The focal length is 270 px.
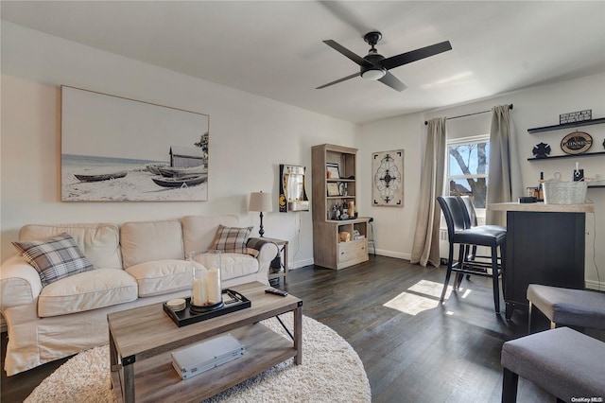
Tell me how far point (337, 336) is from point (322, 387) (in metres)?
0.61

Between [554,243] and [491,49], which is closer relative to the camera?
[554,243]

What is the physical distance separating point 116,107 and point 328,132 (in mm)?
3282

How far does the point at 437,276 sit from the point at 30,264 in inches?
171

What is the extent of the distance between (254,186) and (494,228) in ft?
9.86

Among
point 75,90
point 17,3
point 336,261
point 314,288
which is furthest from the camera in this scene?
point 336,261

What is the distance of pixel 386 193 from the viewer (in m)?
5.26

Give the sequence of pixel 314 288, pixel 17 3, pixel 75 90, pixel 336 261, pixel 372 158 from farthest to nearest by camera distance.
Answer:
pixel 372 158, pixel 336 261, pixel 314 288, pixel 75 90, pixel 17 3

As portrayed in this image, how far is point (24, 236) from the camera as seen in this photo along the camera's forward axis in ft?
7.52

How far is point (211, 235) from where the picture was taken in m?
3.22

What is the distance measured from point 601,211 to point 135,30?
541cm

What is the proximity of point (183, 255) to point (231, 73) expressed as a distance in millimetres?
2175

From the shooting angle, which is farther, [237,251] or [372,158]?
[372,158]

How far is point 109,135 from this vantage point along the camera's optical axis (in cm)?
275

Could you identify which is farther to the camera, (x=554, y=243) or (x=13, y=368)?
(x=554, y=243)

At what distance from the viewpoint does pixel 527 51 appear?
2754mm

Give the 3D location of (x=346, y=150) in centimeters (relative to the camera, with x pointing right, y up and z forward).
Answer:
(77, 89, 481)

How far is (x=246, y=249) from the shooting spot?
126 inches

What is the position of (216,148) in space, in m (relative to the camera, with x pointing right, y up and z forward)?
(-1.11, 0.69, 3.55)

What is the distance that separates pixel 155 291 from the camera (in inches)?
90.4

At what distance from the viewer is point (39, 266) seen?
6.61 feet

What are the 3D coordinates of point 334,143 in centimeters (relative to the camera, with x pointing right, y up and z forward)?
(59, 109, 512)

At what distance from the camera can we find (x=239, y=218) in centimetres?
379
